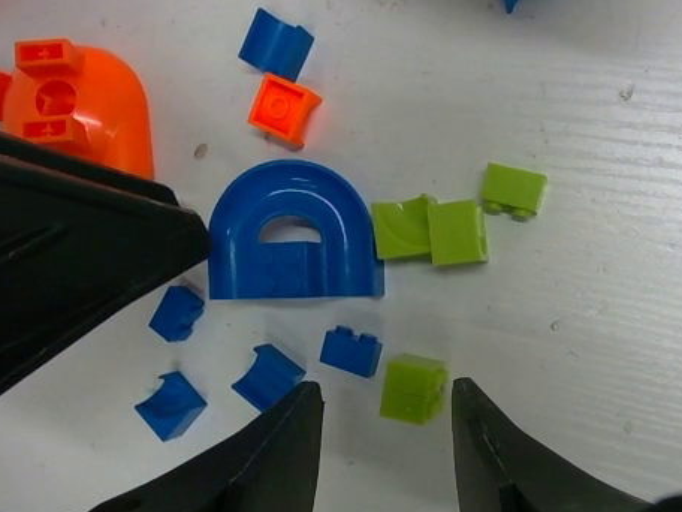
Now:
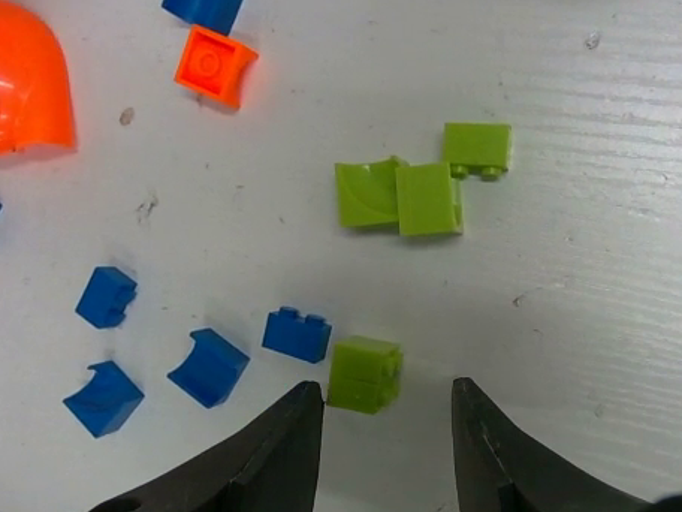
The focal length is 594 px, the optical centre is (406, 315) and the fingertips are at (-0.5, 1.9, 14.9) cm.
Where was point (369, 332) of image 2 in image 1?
[417, 350]
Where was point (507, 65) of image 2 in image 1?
[549, 112]
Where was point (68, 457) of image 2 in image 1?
[135, 458]
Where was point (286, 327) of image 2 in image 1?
[341, 344]
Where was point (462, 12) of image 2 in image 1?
[508, 65]
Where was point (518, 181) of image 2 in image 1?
[556, 217]
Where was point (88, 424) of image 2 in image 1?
[157, 428]
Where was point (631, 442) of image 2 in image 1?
[659, 457]
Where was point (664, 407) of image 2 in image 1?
out of view
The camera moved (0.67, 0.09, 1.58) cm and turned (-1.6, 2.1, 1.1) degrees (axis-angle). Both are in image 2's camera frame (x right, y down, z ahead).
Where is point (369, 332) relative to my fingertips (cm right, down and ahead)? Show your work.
In image 1: (417, 350)
Lens distortion: small
Without the rotation = (417, 350) rotated by (1.6, -2.1, -1.1) degrees = (396, 333)
Shift in x = 396 − 369 = 27 px
Pixels from centre = 396 − 406 = -10 px
Depth = (focal length × move right − pixels from centre × move ahead) ÷ shift = (594 × 0.67 − (-10) × 1.58) ÷ 27 = (397.98 − (-15.8)) ÷ 27 = 413.78 ÷ 27 = 15.3 cm
Right of the camera = (x − centre x) × depth ÷ focal length = (369 − 406) × 15.3 ÷ 594 = -1.0 cm
Down from the camera = (y − centre y) × depth ÷ focal length = (332 − 315) × 15.3 ÷ 594 = 0.4 cm
From the fingertips = (right, down, depth) − fingertips = (-1.0, 0.4, 15.3) − (-0.5, 1.9, 14.9) = (-0.5, -1.5, 0.4) cm
Between the fingers? maybe
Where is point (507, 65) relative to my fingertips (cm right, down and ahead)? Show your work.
In image 1: (549, 112)
Lens distortion: small
Without the rotation = (549, 112) rotated by (1.6, -2.1, -1.1) degrees = (523, 92)
Shift in y = 92 − 65 = 27 px
Pixels from centre = 92 − 315 = -223 px
Depth = (focal length × move down − pixels from centre × move ahead) ÷ shift = (594 × 0.09 − (-223) × 1.58) ÷ 27 = (53.46 − (-352.34)) ÷ 27 = 405.8 ÷ 27 = 15.0 cm
Right of the camera = (x − centre x) × depth ÷ focal length = (507 − 406) × 15.0 ÷ 594 = 2.6 cm
Down from the camera = (y − centre y) × depth ÷ focal length = (65 − 315) × 15.0 ÷ 594 = -6.3 cm
From the fingertips = (right, down, depth) − fingertips = (2.6, -6.3, 15.0) − (-0.5, 1.9, 14.9) = (3.1, -8.2, 0.1) cm
Between the fingers? no
